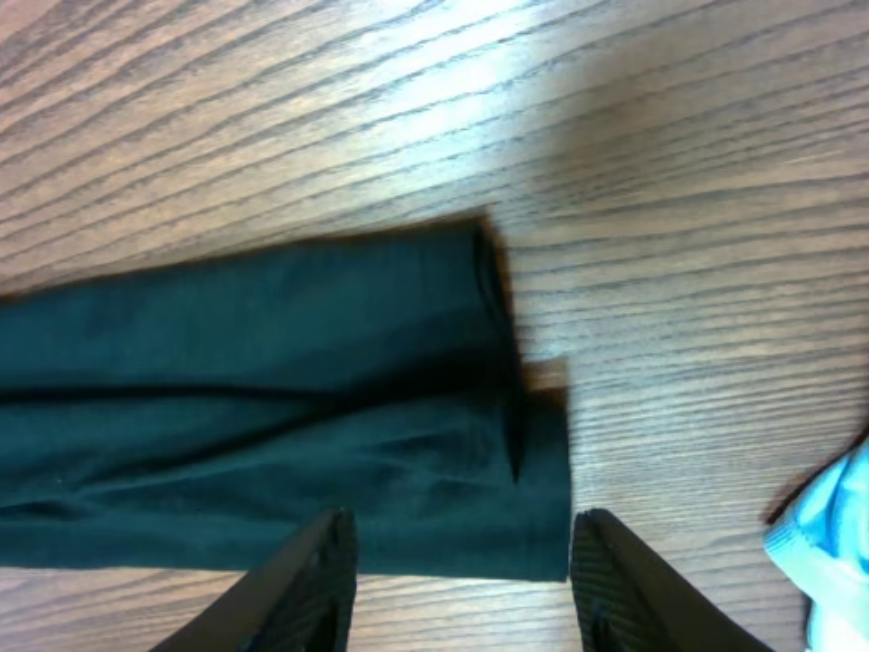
<question>Horizontally speaking, is the cloth at (862, 542) right of the tool tip?</question>
<answer>yes</answer>
<question>In this image, is the black fabric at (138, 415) less than 60 centimetres from the tips of the fingers?</question>
<answer>yes</answer>
<question>Along the approach direction, how far is the cloth at (862, 542) past the fingertips? Measure in centimetres. Leave out the unit.</question>
<answer>10.3</answer>
